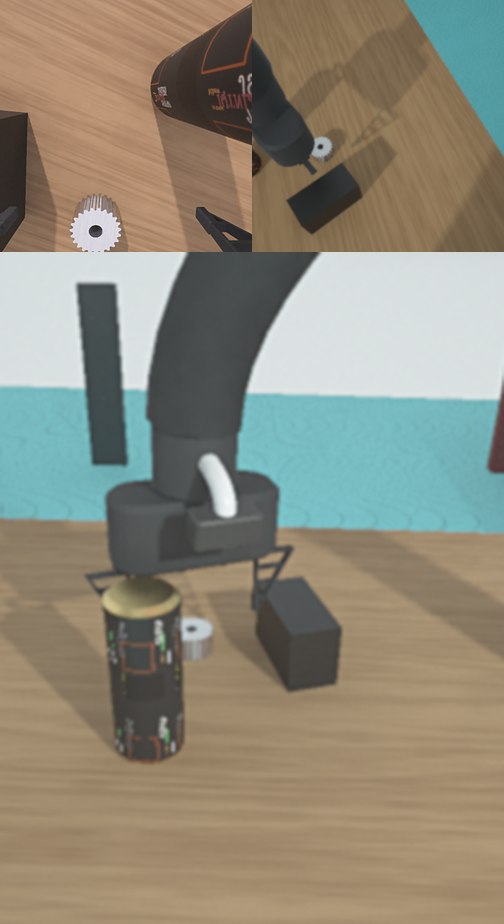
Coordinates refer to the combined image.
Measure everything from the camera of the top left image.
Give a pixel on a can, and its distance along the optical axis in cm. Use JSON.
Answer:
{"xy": [228, 78], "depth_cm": 5.7}

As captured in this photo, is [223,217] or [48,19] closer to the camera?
[48,19]

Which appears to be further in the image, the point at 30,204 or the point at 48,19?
the point at 30,204

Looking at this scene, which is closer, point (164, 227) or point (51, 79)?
point (51, 79)

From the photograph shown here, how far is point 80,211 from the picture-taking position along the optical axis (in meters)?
0.15

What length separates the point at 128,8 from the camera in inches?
5.73

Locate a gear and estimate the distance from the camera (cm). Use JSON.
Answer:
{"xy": [96, 215], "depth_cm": 14.7}

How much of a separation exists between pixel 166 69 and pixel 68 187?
12.6 cm

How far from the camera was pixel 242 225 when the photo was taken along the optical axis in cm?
18.7

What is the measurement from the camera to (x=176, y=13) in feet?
0.49

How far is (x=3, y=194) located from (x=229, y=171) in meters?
0.18

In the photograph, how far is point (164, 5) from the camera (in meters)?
0.15

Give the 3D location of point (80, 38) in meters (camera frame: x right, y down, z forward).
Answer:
(-0.035, -0.069, 0.145)

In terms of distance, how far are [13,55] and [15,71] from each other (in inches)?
0.46

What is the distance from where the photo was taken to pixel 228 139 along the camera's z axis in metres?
0.17

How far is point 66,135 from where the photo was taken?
157 millimetres

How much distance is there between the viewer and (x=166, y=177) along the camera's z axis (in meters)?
0.17

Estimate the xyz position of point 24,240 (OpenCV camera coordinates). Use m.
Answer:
(-0.094, 0.106, 0.168)

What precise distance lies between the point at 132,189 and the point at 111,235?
40mm
